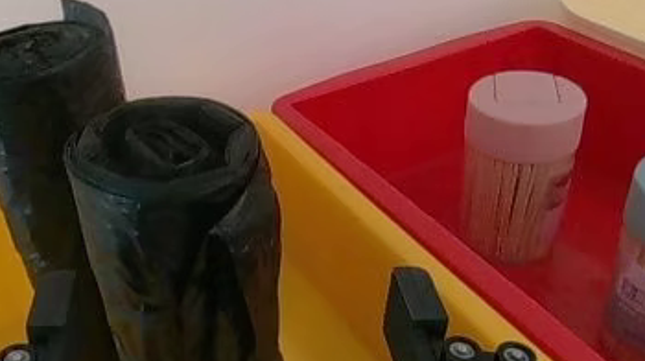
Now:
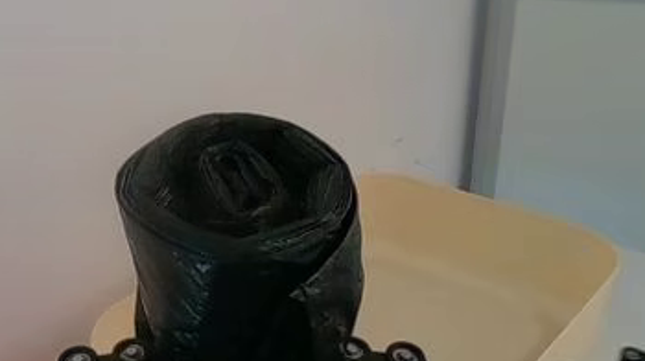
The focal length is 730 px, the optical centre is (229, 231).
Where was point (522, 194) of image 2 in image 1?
out of view
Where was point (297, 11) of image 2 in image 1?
out of view
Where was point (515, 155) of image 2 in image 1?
out of view
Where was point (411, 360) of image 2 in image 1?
on the gripper
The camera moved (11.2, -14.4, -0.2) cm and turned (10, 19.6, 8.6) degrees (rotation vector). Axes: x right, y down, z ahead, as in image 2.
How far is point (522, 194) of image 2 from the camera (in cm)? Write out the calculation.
Match in image 1: out of view, so can't triangulate
Depth by eye ≈ 84.2 cm
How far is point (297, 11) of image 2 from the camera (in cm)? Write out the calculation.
Match in image 1: out of view, so can't triangulate
Depth by eye ≈ 60.7 cm
